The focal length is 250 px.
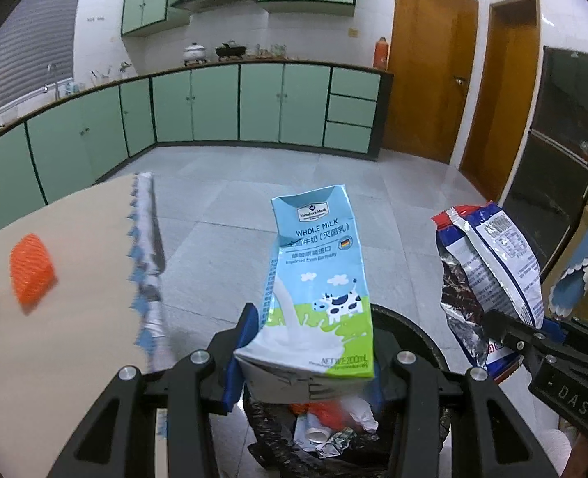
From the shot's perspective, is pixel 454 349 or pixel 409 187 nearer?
pixel 454 349

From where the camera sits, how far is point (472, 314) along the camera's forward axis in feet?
0.408

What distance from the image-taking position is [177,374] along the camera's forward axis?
66 mm

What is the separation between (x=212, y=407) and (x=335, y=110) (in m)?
2.050

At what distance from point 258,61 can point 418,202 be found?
1599mm

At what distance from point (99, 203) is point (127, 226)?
4.65 inches

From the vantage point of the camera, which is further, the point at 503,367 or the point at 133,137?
the point at 133,137

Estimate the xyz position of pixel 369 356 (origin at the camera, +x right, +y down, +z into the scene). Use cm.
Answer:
(2.6, 4.0, 7.7)

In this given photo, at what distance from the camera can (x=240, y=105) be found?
73.41 inches

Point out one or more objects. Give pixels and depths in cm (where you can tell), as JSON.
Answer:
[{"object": "black-lined trash bin", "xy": [413, 333], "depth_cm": 40.6}, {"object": "beige table", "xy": [75, 275]}, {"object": "black fridge", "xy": [566, 143]}]

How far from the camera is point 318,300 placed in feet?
0.348

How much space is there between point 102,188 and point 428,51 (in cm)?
273.6

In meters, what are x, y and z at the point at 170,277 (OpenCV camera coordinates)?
(-0.472, 0.143, 0.870)

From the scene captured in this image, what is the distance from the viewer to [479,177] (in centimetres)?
203.0

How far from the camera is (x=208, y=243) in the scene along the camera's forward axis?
1.040 m

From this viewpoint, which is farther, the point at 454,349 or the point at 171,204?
the point at 171,204

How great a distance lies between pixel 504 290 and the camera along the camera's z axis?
10.7 centimetres

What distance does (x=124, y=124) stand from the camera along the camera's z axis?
164.1cm
